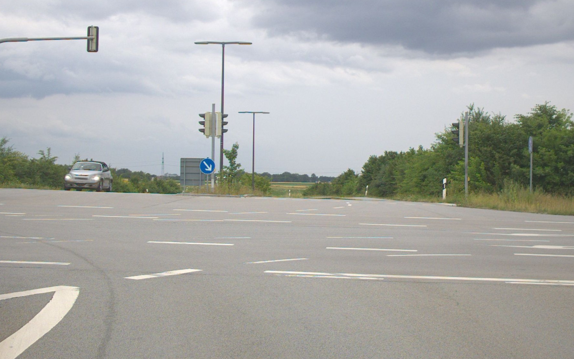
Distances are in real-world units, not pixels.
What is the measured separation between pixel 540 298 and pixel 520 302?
56 cm

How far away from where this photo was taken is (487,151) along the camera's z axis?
161ft

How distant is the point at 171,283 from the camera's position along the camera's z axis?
12702 millimetres

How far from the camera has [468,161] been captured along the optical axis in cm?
5413

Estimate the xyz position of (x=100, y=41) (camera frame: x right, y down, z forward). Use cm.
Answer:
(-748, -548, 4418)

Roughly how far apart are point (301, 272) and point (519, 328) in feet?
14.8

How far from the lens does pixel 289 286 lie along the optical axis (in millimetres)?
12776

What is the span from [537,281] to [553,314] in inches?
110

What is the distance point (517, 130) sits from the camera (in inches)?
1924

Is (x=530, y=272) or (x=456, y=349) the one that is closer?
(x=456, y=349)

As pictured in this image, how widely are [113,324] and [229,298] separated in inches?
84.9

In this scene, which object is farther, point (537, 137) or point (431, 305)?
point (537, 137)

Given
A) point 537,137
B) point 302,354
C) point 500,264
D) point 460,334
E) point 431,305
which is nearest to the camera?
point 302,354

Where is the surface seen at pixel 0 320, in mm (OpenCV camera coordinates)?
(-2536, 1239, 9747)

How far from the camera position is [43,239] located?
59.1 ft

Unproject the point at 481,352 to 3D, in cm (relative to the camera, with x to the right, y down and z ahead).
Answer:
(157, 139, 891)

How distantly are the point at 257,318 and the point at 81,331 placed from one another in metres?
1.72

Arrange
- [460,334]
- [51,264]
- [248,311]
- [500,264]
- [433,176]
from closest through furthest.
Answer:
[460,334] → [248,311] → [51,264] → [500,264] → [433,176]

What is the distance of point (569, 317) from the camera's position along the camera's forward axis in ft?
35.6

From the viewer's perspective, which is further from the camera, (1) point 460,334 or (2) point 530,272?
(2) point 530,272

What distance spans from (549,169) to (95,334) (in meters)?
40.1

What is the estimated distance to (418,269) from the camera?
1514cm

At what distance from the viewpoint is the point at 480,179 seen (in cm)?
4829
